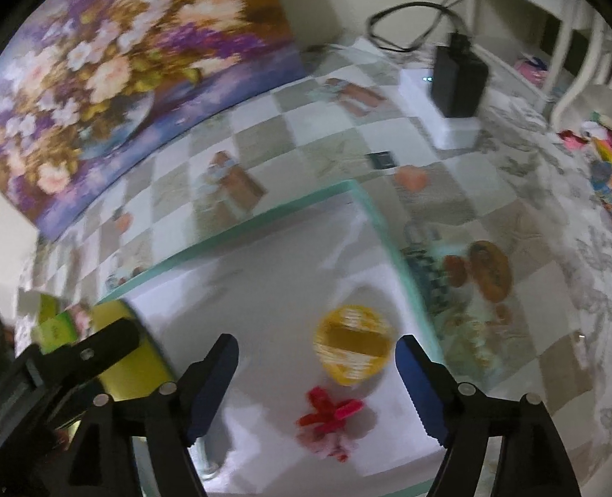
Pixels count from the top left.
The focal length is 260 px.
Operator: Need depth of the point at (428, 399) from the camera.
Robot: The depth is 6.9 cm.
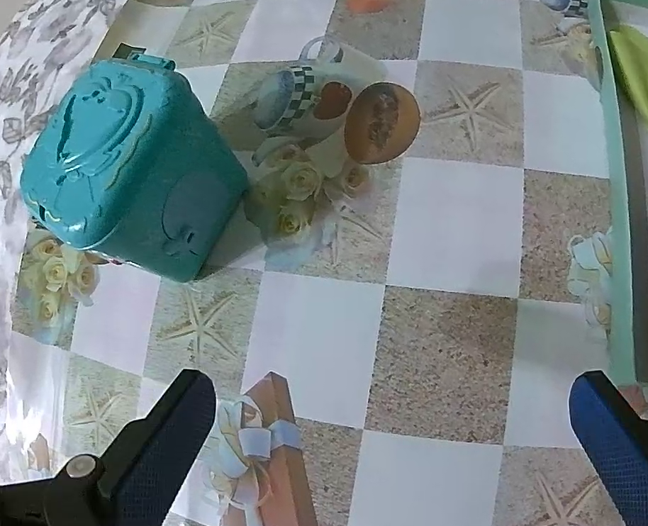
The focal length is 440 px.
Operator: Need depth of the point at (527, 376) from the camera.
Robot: The depth is 17.1 cm.
